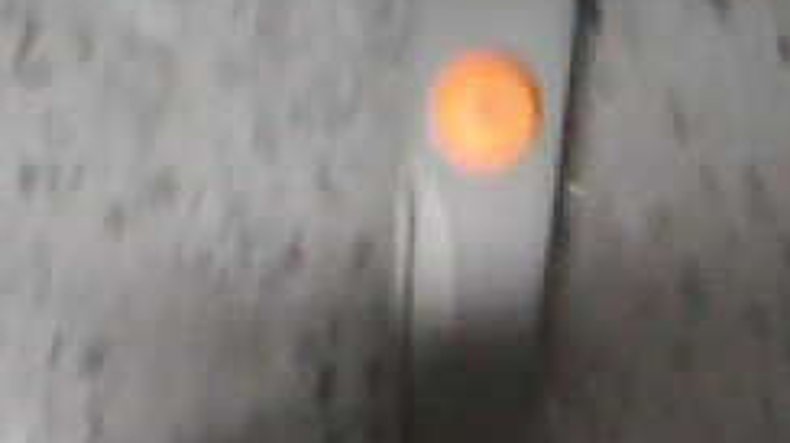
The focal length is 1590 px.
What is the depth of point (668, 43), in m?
0.150
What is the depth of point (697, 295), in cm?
15.2
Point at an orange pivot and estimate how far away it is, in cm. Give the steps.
Position in the image: (484, 101)
Edge pixels: (487, 50), (487, 172)
Span in pixels = 172 - 50 = 122 px
Physical span ≈ 1.1 cm
Depth = focal length · physical span / span in pixels = 1590 · 1.1 / 122 = 14.3 cm
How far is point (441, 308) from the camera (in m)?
0.149
